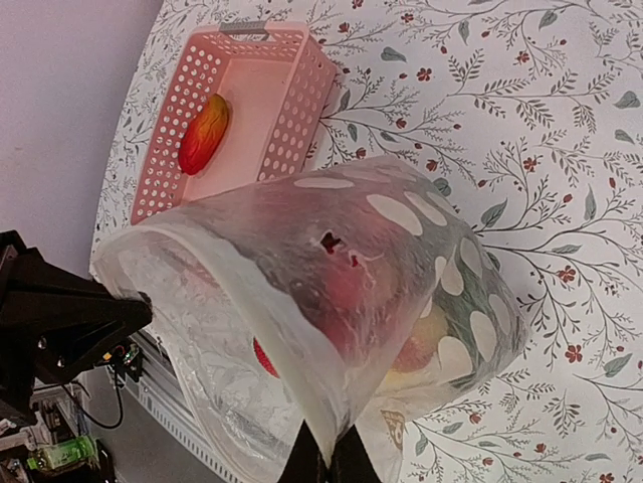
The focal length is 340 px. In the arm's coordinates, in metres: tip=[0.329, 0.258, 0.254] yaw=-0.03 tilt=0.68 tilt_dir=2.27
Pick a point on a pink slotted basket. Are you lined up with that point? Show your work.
Pink slotted basket: pixel (273, 79)
Going straight down, the gripper lands at: (448, 303)
Offset right in the image ≈ -0.198 m
Offset up in the image ≈ 0.276 m
Image right, in the arm's axes = (cos(yaw), sin(yaw)) = (cos(-0.03), sin(-0.03)) = (1.000, -0.030)
Image up, in the arm's axes = (-sin(yaw), cos(yaw)) = (0.030, 1.000)
Move = offset right × image right + offset up × image up = -0.198 × (1.000, -0.030) + 0.276 × (0.030, 1.000) = (-0.190, 0.282) m
Goal = tip + move = (0.329, 0.258) + (-0.190, 0.282) = (0.139, 0.540) m
Distance to move = √((-0.190)² + 0.282²) = 0.340 m
Lined up (within 0.02 m)? 0.340 ≥ 0.02, so no
